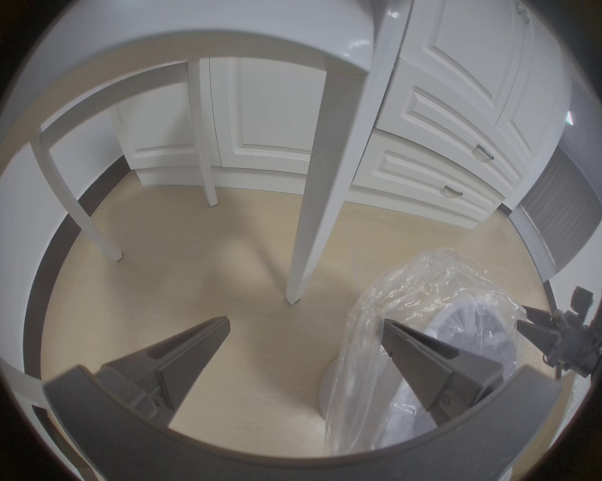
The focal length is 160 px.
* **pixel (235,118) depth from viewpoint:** 327 millimeters
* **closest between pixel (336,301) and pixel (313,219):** pixel (313,219)
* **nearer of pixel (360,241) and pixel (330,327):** pixel (330,327)
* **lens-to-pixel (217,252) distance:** 369 millimeters
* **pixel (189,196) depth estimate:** 468 millimeters
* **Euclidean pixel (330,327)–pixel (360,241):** 256 millimeters
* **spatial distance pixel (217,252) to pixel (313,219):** 323 millimeters
